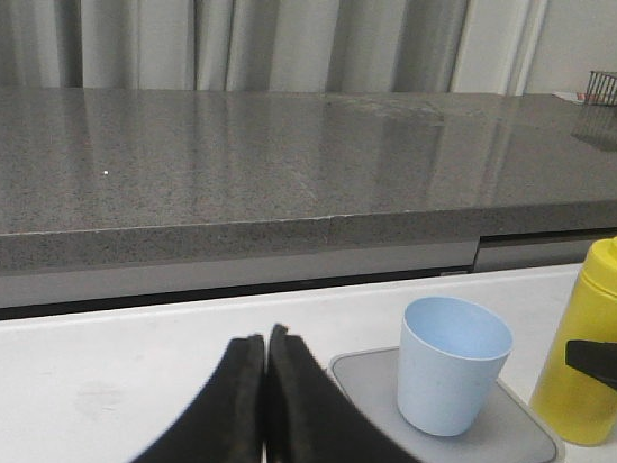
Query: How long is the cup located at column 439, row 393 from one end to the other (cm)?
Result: roughly 9.8cm
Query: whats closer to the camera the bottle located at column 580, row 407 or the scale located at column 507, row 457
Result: the scale
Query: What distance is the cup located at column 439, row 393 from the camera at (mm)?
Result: roughly 376mm
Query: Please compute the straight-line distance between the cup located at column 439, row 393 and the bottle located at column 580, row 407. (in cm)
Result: roughly 16.2cm
